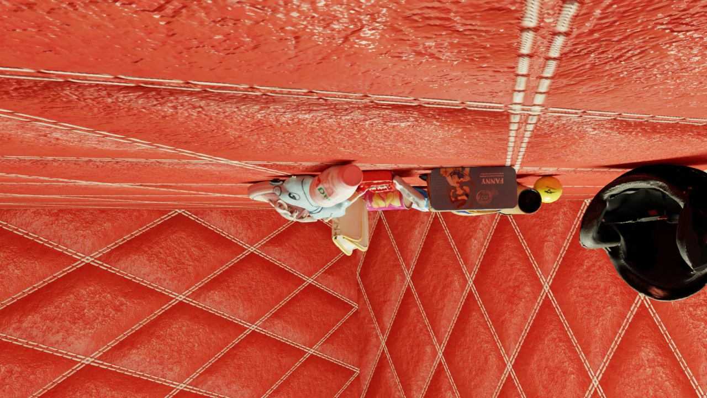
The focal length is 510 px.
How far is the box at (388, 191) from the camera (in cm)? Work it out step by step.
Opposite edges: (357, 192), (421, 192)
Physical size across the line of sight ≈ 13.8 cm
Size in pixels = 421 - 357 = 64 px
Distance = focal length × physical size / size in pixels = 510 × 13.8 / 64 = 110.0 cm
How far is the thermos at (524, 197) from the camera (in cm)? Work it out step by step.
Opposite edges: (499, 210), (537, 210)
Physical size across the line of sight ≈ 9.4 cm
Size in pixels = 537 - 499 = 38 px
Distance = focal length × physical size / size in pixels = 510 × 9.4 / 38 = 126.2 cm
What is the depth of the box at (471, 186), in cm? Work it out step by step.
Opposite edges: (428, 190), (515, 187)
Physical size across the line of sight ≈ 17.4 cm
Size in pixels = √((515 - 428)² + (190 - 187)²) = 87 px
Distance = focal length × physical size / size in pixels = 510 × 17.4 / 87 = 102.0 cm
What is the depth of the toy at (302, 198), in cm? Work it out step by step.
Opposite edges: (280, 181), (342, 216)
Physical size across the line of sight ≈ 15.5 cm
Size in pixels = √((342 - 280)² + (216 - 181)²) = 71 px
Distance = focal length × physical size / size in pixels = 510 × 15.5 / 71 = 111.3 cm
